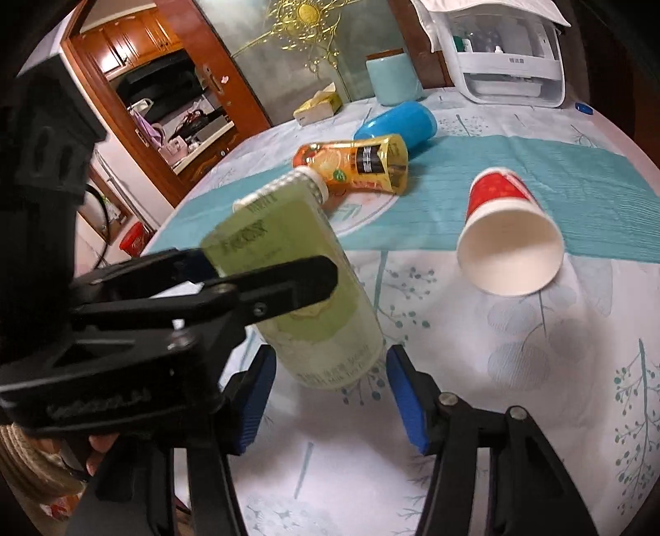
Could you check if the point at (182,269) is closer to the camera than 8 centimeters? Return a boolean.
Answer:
false
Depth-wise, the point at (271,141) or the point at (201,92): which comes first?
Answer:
the point at (271,141)
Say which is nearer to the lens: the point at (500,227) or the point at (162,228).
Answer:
the point at (500,227)
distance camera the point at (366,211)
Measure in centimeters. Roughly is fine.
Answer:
~25 centimeters
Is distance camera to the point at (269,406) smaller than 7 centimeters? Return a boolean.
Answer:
false
